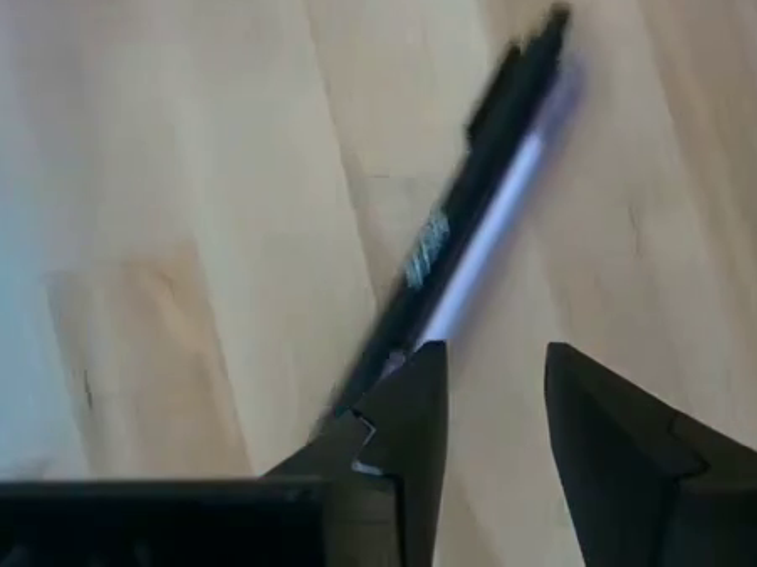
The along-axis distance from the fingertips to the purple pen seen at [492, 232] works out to 4.2 cm.
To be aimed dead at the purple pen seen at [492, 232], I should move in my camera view up.
